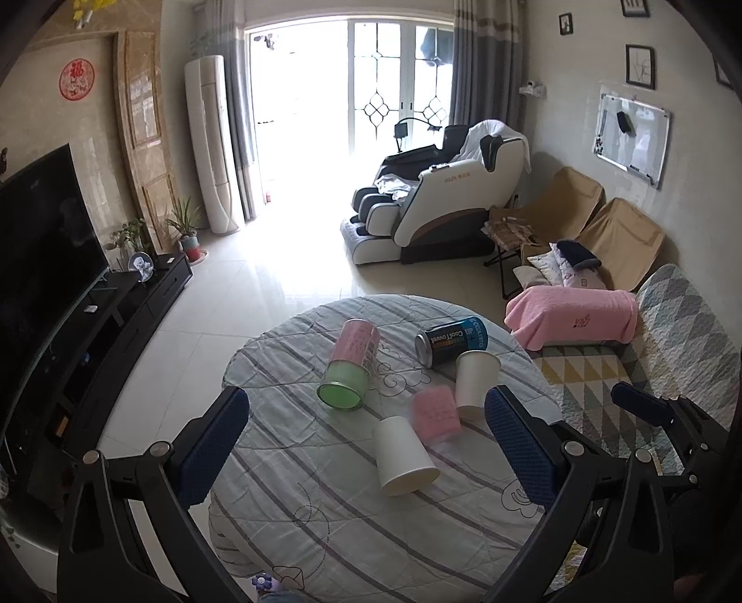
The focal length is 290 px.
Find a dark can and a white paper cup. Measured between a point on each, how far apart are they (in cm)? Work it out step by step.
Dark can: pixel (441, 344), depth: about 41.6 cm
White paper cup: pixel (406, 467), depth: about 26.5 cm
Offset in the image plane: about 13.4 cm
Depth offset = 41.6 - 26.5 = 15.1 cm
Total distance = sqrt(offset in the image plane^2 + depth offset^2) = sqrt(13.4^2 + 15.1^2) = 20.2 cm
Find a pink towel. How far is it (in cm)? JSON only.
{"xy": [545, 315], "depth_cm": 78.3}
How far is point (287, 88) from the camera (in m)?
2.166
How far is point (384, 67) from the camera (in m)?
1.904
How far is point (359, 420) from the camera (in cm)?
37.7
